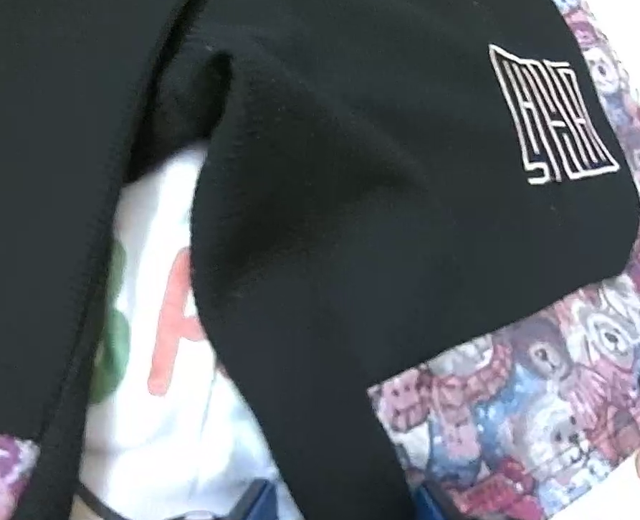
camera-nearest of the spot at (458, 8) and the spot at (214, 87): spot at (214, 87)
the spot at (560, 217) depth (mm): 229
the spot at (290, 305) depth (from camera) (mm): 150
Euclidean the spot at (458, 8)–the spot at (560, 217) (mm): 118
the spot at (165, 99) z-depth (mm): 145
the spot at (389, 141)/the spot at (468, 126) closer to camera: spot at (389, 141)
